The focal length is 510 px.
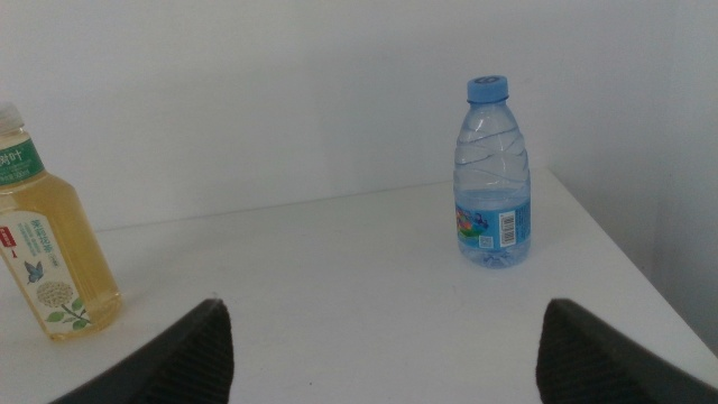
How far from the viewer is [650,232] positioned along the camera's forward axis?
2.202 feet

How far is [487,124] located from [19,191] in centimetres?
37.2

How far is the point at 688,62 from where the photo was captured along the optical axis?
0.539 m

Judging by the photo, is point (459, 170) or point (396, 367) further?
point (459, 170)

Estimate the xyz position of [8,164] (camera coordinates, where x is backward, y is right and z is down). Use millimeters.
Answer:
(-395, -272, -28)

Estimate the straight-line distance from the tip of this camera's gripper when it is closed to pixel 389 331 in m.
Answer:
0.292

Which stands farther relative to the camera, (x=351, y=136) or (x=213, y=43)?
(x=351, y=136)

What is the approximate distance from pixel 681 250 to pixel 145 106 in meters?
0.656

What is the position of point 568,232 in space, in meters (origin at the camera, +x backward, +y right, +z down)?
(-0.494, 0.203, 0.031)

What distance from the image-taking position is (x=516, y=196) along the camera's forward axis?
42.0cm

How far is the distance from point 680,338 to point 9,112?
20.37 inches

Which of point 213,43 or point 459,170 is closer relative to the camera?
point 459,170

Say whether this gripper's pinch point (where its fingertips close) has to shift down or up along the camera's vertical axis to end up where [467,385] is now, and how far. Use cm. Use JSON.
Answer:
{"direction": "down", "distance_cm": 9.2}

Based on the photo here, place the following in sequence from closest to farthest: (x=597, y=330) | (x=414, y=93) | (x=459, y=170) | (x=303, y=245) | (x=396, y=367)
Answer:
1. (x=597, y=330)
2. (x=396, y=367)
3. (x=459, y=170)
4. (x=303, y=245)
5. (x=414, y=93)

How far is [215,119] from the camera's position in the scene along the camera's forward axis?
0.607 m

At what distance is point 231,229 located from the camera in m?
0.598

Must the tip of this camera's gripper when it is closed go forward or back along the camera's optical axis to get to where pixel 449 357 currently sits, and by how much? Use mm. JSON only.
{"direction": "forward", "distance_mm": 248}

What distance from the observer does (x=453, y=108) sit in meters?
0.599

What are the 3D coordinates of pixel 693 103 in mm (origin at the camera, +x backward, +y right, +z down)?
(-539, 355, -103)

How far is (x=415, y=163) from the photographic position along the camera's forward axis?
2.072 ft

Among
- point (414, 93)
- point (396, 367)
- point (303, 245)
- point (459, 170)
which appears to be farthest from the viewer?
point (414, 93)

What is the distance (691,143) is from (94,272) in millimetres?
617

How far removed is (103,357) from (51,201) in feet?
0.442

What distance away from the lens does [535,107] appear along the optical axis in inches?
23.51

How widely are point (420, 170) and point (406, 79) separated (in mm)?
116

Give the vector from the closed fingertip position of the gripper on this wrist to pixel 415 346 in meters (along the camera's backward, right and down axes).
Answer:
(-0.264, 0.036, 0.078)

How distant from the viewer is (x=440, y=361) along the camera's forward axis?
0.364m
